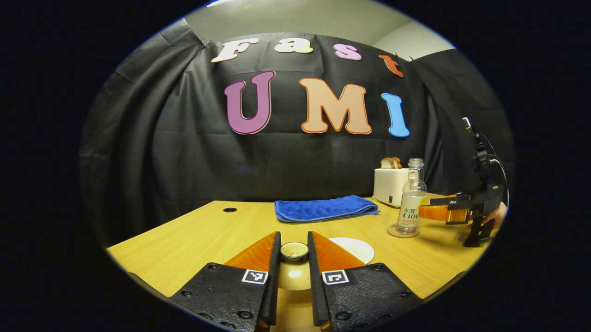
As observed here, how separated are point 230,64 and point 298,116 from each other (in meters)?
0.595

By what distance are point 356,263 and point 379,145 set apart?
0.706 m

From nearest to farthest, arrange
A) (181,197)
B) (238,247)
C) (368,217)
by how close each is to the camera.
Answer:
(238,247) < (368,217) < (181,197)

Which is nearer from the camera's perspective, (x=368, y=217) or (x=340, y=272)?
(x=340, y=272)

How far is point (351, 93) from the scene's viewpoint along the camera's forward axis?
612mm

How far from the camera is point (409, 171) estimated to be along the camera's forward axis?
0.278 m

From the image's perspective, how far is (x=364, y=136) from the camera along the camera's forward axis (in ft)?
2.082

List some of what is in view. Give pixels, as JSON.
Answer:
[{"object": "teacup lid", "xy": [294, 251]}, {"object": "white teacup", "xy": [353, 248]}]

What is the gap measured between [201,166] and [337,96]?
0.759 m

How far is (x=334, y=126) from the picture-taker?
2.049ft

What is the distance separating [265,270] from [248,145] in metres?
0.639

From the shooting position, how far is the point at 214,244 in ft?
0.791

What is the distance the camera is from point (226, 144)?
637mm

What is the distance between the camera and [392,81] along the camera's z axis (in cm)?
61.9

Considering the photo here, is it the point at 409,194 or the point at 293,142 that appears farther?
the point at 293,142

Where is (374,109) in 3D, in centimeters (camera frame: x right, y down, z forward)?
(41.9, -35.1, 62.9)

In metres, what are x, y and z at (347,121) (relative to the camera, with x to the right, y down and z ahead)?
(0.251, -0.253, 0.629)

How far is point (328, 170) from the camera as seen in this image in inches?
25.41
